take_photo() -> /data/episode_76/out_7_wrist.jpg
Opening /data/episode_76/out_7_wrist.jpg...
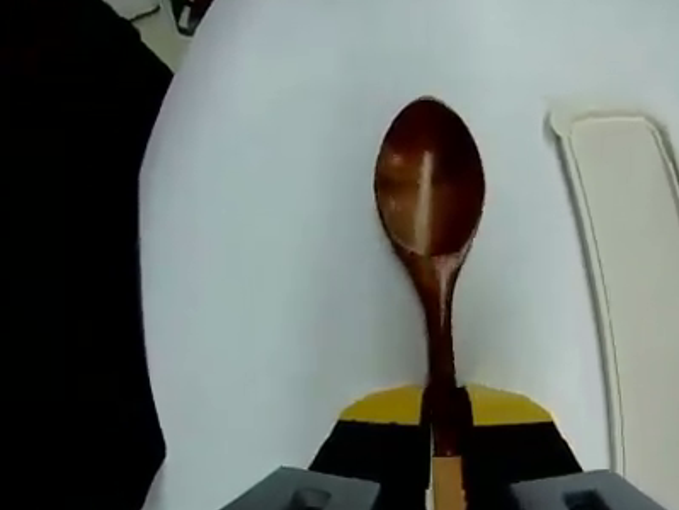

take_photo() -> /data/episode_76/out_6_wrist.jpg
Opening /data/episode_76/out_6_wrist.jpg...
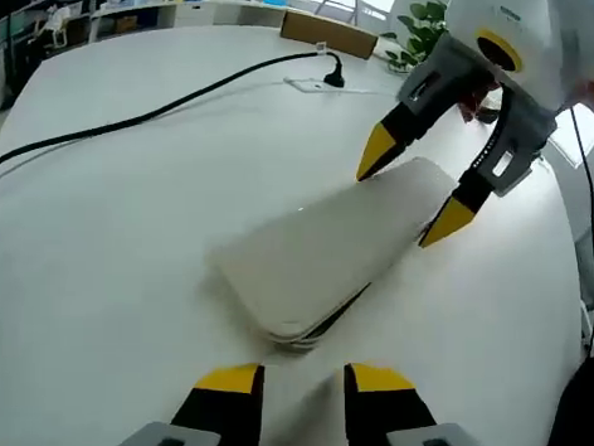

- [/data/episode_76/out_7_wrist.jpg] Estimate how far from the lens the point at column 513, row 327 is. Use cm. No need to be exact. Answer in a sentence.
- By my estimate, the point at column 513, row 327 is 12 cm from the camera.
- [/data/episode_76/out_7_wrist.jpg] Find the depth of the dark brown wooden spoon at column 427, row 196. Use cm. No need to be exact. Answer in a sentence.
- The camera sees the dark brown wooden spoon at column 427, row 196 at a depth of 12 cm.
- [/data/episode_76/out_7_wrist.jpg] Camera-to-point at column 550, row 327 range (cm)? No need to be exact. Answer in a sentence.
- The estimated depth of the point at column 550, row 327 from the camera is 11 cm.
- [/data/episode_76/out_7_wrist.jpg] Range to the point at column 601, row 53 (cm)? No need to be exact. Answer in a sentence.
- Seen from the camera, the point at column 601, row 53 lies at a depth of 12 cm.
